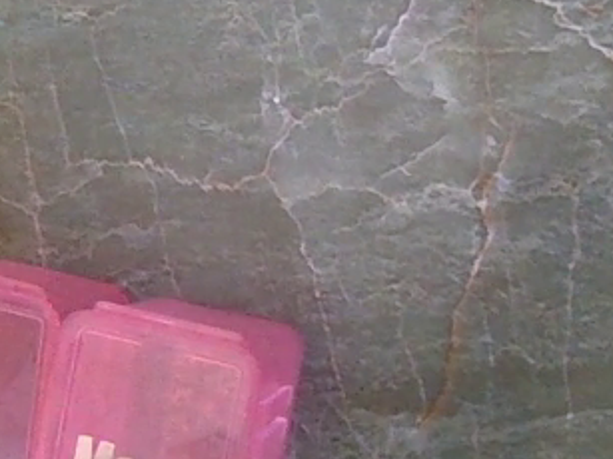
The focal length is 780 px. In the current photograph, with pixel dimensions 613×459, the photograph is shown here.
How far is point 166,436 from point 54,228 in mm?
46

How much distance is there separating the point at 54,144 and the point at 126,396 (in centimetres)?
4.8

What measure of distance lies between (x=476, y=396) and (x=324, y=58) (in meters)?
0.053

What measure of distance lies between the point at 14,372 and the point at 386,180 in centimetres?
5.7

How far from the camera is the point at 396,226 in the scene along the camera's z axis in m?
0.112

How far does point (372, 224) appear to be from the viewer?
0.370ft

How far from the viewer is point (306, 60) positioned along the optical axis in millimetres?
115

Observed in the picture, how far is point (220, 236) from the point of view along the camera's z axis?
0.120 meters

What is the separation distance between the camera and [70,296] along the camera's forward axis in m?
0.108

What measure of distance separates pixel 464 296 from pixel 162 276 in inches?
1.85

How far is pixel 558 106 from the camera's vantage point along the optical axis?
4.10 inches

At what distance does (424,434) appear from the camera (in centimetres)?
11.1

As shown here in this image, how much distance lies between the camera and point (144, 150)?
0.405 feet

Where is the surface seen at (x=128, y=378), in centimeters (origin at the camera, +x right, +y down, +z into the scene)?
(-2.3, 1.9, 10.1)

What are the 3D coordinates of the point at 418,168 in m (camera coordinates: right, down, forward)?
(0.016, -0.009, 0.110)

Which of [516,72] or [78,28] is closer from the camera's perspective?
[516,72]

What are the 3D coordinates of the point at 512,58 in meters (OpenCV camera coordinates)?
(0.028, -0.023, 0.106)

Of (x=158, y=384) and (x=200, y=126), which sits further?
(x=200, y=126)

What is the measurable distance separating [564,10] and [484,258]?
0.115ft

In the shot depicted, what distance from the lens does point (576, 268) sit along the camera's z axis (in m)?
0.104
